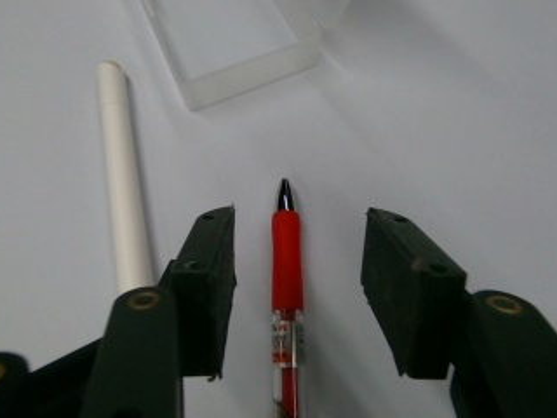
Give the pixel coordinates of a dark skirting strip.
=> Not in view
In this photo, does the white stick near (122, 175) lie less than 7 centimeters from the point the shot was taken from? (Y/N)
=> N
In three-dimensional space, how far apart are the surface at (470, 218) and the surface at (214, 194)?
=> 11.0 centimeters
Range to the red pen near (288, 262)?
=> 14.8 centimeters
